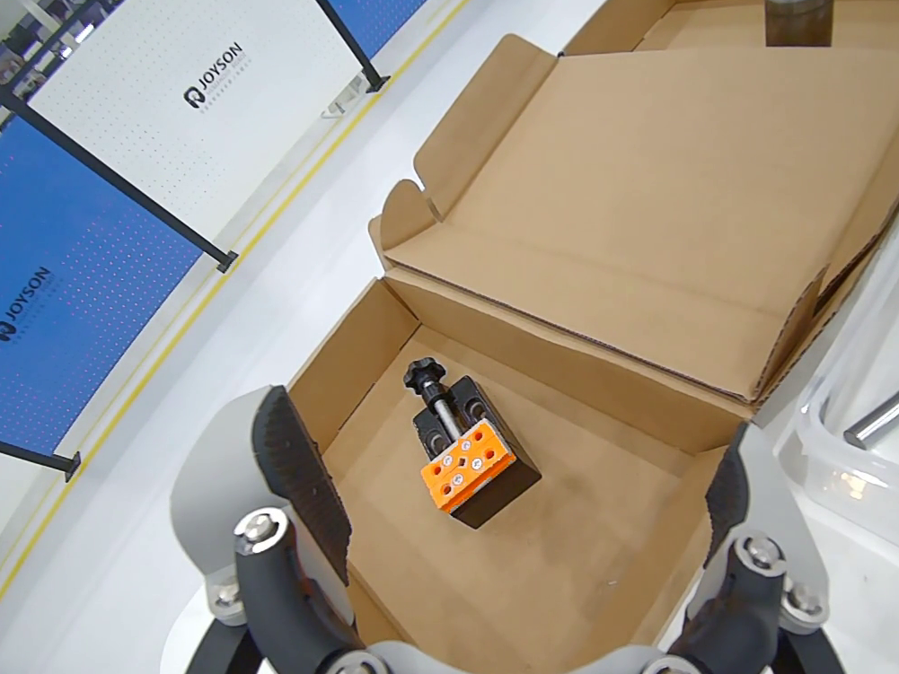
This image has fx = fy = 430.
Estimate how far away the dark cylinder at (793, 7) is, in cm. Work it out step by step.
Physical span ~ 5.1 cm
Edges: (764, 7), (832, 7)
Span in pixels = 832 - 764 = 68 px
Distance = focal length * physical span / span in pixels = 430 * 5.1 / 68 = 32.2 cm
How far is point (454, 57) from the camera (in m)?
2.27
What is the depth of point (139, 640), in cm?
135.1
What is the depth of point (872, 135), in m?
0.23
